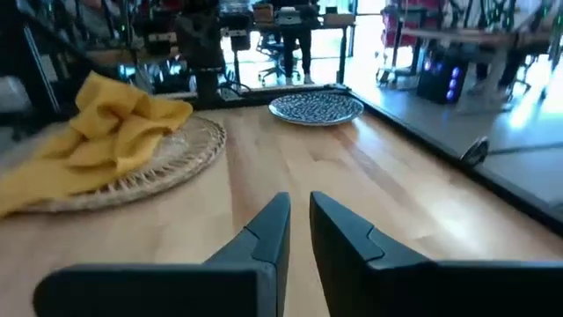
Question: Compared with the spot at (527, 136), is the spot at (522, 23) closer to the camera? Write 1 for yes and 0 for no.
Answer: 0

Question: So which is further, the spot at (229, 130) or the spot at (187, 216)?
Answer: Given the spot at (229, 130) and the spot at (187, 216), the farther one from the lens is the spot at (229, 130).

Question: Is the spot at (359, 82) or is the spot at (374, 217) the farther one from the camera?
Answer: Comparing the spot at (374, 217) and the spot at (359, 82), the more distant object is the spot at (359, 82).

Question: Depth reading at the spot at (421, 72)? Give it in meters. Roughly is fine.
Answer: From the lens, the spot at (421, 72) is about 3.6 m away.

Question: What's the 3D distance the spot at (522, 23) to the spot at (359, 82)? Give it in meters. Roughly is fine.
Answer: Straight-line distance, the spot at (522, 23) to the spot at (359, 82): 1.9 m.

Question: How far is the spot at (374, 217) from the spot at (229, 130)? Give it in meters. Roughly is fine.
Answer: The distance from the spot at (374, 217) to the spot at (229, 130) is 0.3 m.

